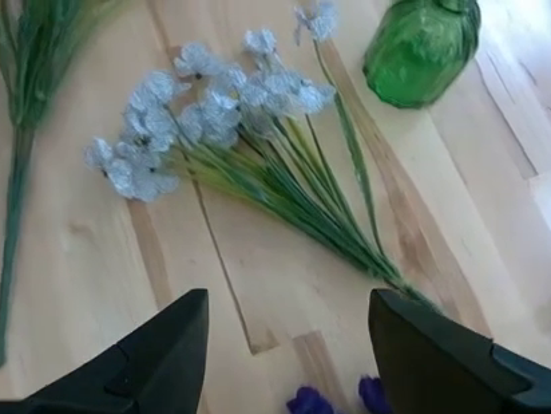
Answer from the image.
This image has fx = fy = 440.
Which way should the green vase slide to get closer to the centre of the photo, left or right?
Answer: Left.
To make more packing room between the gripper and the green vase, which direction should the green vase be pushed, as seen from the camera, left or right?
Answer: Right.
